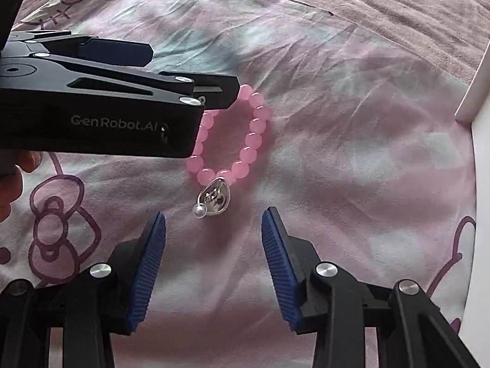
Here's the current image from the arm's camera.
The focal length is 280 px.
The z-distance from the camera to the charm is 17.6 centimeters.
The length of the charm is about 2.8 centimeters.
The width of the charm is 1.9 centimeters.
